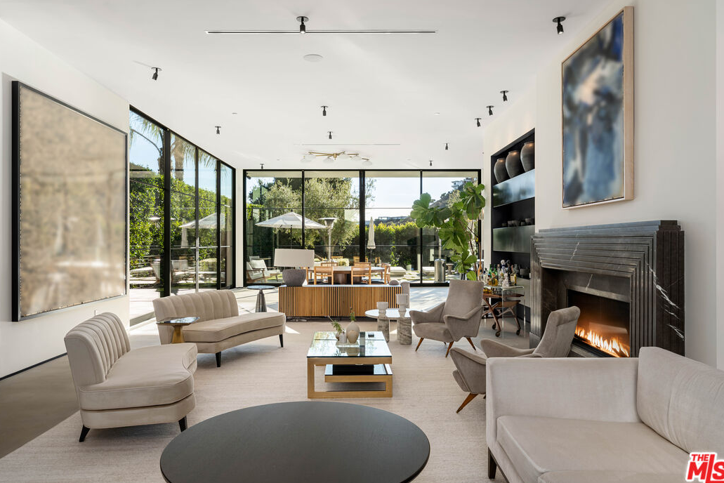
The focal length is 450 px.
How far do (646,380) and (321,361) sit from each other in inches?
95.9

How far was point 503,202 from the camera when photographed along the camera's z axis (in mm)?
7664

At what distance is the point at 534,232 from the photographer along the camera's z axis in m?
6.46

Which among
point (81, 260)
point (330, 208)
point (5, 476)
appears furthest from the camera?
point (330, 208)

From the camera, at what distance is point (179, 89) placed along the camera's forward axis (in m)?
6.10

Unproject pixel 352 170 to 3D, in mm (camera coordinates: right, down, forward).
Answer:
(-252, -1968, 12386)

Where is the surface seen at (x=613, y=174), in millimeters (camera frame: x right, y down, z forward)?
(2156, -575, 3836)

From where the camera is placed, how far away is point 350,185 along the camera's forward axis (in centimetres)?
1248

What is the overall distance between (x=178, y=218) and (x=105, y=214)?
2.44 meters

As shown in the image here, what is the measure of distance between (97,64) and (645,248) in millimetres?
5908

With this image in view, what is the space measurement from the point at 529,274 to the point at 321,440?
5.81m

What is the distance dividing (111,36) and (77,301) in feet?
9.77

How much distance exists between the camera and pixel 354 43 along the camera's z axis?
15.4 feet

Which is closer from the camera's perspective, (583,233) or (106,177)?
(583,233)

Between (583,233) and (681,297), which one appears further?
(583,233)

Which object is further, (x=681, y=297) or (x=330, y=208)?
(x=330, y=208)

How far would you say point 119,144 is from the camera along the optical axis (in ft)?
20.4

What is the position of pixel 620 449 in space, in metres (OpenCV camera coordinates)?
(1.16, 0.93, 2.01)

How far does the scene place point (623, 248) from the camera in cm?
350

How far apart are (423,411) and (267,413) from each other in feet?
5.17

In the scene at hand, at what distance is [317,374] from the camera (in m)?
4.58

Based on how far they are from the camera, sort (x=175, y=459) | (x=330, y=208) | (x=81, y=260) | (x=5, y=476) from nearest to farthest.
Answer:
(x=175, y=459)
(x=5, y=476)
(x=81, y=260)
(x=330, y=208)

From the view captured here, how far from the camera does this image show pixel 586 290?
4438 millimetres
